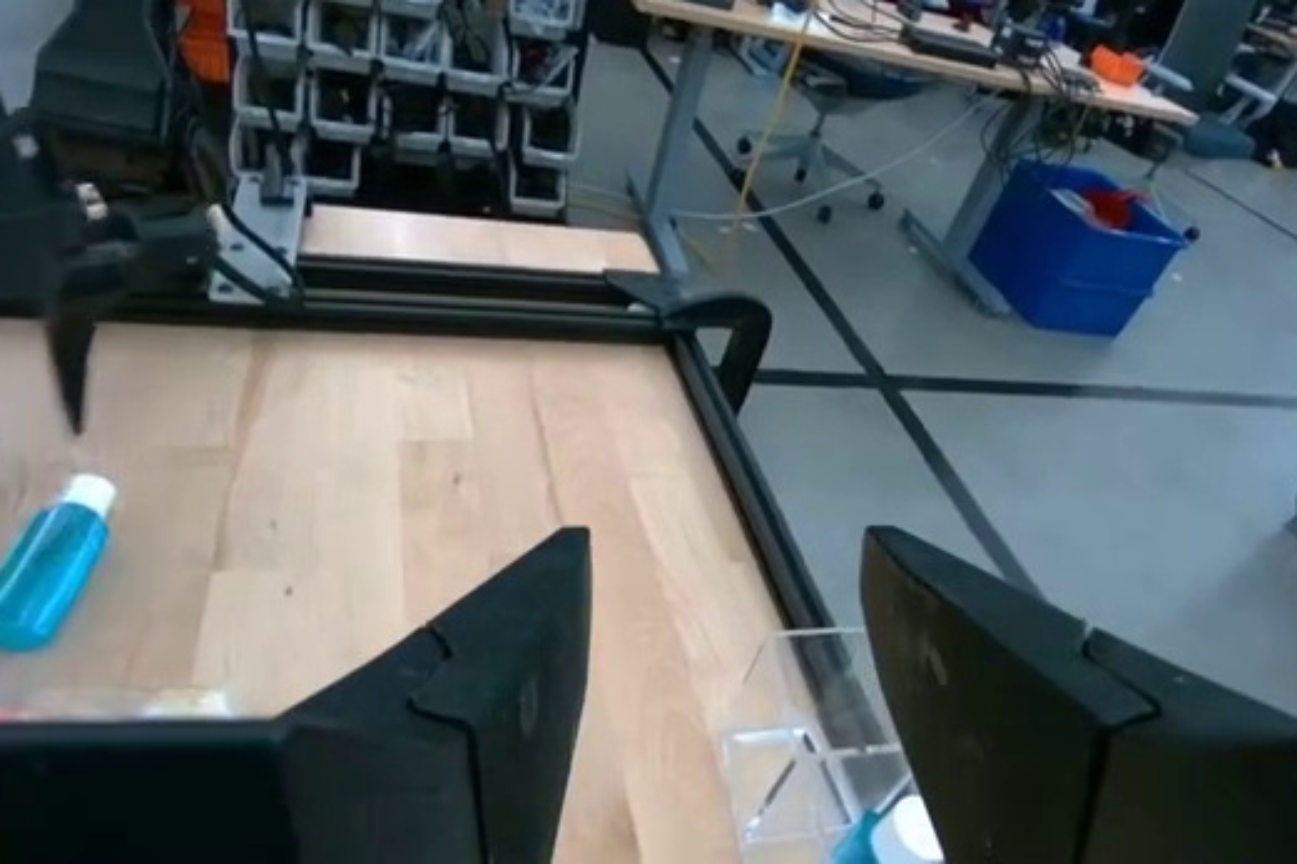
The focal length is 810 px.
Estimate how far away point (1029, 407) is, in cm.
238.3
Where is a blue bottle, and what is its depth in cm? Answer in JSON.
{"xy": [23, 611], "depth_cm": 34.6}
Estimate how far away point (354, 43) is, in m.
1.909
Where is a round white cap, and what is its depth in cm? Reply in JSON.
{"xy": [907, 830], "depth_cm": 28.2}
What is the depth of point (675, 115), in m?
2.511
